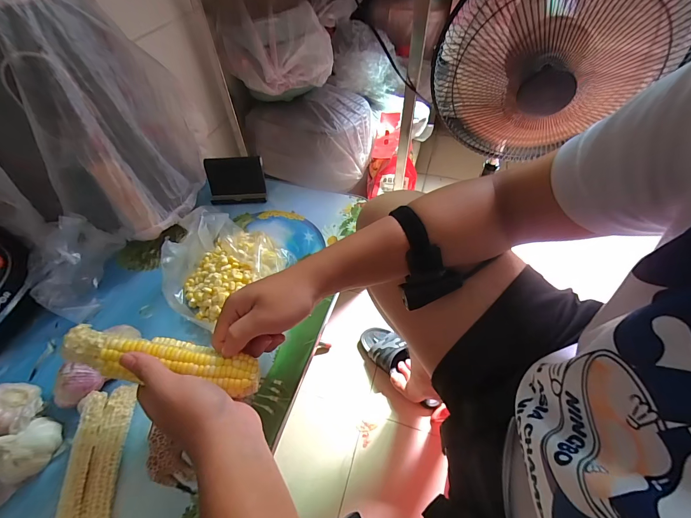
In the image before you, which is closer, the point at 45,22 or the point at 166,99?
the point at 45,22

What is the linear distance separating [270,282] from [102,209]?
13.13 inches

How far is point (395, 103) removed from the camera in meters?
1.208

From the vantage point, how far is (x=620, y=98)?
512 millimetres

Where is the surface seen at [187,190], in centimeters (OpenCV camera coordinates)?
(-26.6, -11.6, 53.6)

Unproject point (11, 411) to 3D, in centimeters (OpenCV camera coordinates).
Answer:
(-35.3, 16.1, 33.7)

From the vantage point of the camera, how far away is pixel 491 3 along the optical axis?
0.461 meters

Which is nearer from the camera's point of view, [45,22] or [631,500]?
[631,500]

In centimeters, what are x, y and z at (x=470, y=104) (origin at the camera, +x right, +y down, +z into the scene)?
(22.8, -28.1, 57.9)

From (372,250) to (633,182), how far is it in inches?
8.24

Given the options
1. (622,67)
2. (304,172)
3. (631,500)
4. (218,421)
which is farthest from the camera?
(304,172)

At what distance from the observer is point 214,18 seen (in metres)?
0.723

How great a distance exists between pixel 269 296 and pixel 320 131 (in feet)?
2.189

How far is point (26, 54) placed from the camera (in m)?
0.342

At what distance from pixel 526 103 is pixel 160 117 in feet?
1.854

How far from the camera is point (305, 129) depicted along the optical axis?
2.869 feet

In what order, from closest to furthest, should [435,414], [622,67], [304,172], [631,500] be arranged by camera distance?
1. [631,500]
2. [622,67]
3. [435,414]
4. [304,172]

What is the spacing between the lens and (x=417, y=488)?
0.706 m

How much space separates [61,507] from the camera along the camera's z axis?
0.292 metres

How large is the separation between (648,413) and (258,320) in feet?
0.878

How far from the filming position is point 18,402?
346 mm

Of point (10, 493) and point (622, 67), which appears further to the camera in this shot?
point (622, 67)

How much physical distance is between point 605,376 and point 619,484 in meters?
0.056
